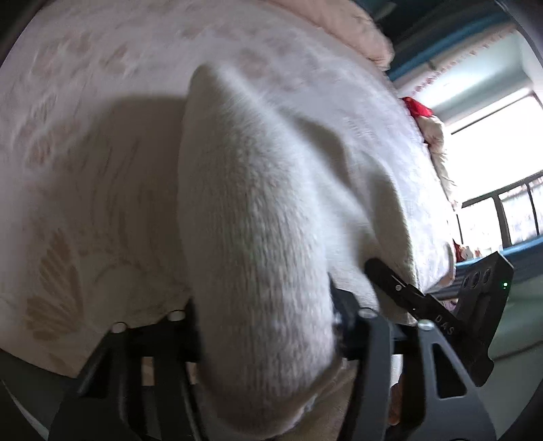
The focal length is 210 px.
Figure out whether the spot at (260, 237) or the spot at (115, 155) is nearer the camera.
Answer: The spot at (260, 237).
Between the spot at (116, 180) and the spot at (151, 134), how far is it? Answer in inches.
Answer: 2.1 inches.
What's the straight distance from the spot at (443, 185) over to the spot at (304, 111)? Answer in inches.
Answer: 72.9 inches.
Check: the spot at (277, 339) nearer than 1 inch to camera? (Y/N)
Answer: N.
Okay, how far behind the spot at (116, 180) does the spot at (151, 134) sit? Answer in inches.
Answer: 0.9 inches.
